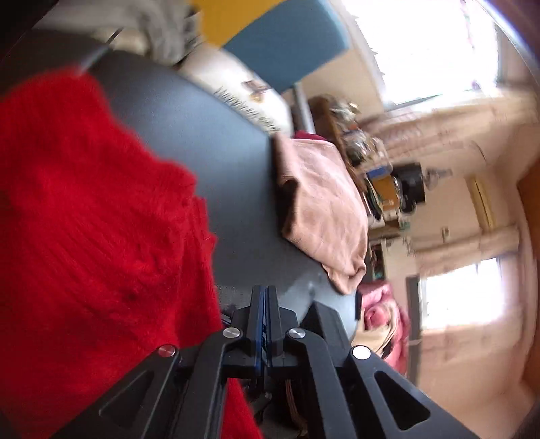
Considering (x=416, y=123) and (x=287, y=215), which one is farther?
(x=416, y=123)

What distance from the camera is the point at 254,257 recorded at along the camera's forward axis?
0.314 m

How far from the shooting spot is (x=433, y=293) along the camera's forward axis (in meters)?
2.082

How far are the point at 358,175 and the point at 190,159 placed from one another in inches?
49.99

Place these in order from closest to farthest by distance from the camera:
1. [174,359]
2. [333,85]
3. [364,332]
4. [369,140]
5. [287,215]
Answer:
[174,359], [287,215], [364,332], [333,85], [369,140]

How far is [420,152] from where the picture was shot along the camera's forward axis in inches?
49.22

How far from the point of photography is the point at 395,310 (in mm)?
1177

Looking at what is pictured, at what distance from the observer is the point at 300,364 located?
0.217ft

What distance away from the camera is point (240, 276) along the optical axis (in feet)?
0.930

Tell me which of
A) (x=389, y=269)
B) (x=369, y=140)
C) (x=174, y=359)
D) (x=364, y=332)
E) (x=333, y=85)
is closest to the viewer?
(x=174, y=359)

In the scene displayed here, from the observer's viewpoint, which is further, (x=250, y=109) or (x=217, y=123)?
(x=250, y=109)

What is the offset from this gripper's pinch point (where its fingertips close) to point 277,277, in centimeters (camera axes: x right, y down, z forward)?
(2.1, 3.9, 21.7)

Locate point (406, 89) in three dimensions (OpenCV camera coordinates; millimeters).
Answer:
(1074, -1103, 1011)

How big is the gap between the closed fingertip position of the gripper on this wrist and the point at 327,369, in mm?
78

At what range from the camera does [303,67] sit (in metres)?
0.696

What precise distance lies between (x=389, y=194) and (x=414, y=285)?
1.357m

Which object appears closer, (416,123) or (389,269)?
(416,123)

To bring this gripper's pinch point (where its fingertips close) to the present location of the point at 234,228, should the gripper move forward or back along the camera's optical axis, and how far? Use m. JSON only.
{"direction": "forward", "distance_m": 0.164}

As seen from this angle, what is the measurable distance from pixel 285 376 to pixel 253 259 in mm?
246

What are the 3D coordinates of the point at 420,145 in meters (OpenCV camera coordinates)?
(1.210, -0.697, 1.182)

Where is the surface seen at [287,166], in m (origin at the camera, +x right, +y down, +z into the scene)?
(0.044, -0.137, 0.404)

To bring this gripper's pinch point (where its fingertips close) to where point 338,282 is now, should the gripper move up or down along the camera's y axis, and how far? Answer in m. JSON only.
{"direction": "down", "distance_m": 0.099}

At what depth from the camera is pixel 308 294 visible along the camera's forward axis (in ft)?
1.377

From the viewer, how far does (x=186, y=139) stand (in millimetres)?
254

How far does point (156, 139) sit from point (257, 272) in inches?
9.32

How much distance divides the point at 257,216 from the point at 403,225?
2874mm

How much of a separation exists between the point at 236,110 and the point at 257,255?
0.950 ft
